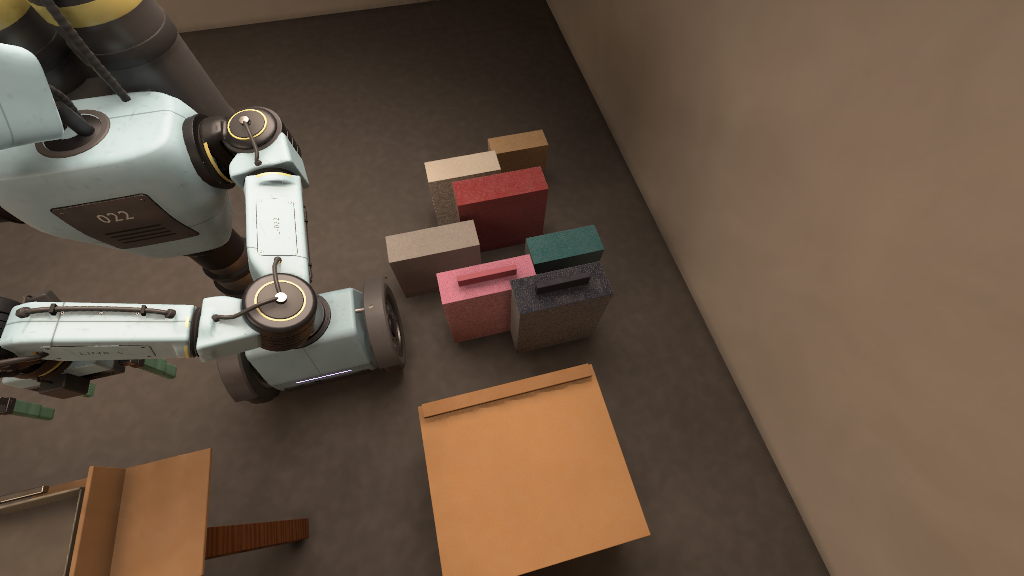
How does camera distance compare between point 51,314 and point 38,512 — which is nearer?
point 51,314

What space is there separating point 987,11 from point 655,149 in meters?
1.164

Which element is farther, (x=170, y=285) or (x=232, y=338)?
(x=170, y=285)

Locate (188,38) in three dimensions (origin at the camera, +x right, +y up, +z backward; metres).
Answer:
(-1.997, 1.541, -2.572)

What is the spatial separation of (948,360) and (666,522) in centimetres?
93.2

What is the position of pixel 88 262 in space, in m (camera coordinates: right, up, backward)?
(-1.879, 0.113, -1.848)

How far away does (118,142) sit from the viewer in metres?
0.627

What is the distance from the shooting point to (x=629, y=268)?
187.7 centimetres

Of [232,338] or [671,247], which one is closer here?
[232,338]

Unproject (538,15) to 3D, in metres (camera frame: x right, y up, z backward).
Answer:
(0.174, 1.790, -2.736)

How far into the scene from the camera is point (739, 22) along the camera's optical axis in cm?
124.5

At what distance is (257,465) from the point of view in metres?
1.486

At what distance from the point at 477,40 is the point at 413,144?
37.03 inches

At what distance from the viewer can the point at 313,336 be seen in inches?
51.61

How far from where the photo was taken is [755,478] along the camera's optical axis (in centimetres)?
149.1

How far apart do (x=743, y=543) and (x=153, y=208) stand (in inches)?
72.16

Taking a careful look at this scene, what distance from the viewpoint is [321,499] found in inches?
56.70

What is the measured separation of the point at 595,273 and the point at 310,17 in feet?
8.699

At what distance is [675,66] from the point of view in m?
1.591

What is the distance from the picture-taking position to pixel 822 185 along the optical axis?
1.092 m

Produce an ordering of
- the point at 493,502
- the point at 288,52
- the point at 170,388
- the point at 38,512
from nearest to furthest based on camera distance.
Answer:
the point at 38,512
the point at 493,502
the point at 170,388
the point at 288,52

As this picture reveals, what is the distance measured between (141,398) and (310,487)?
30.26 inches

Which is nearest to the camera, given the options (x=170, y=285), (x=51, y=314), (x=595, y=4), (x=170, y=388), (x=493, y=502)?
(x=51, y=314)
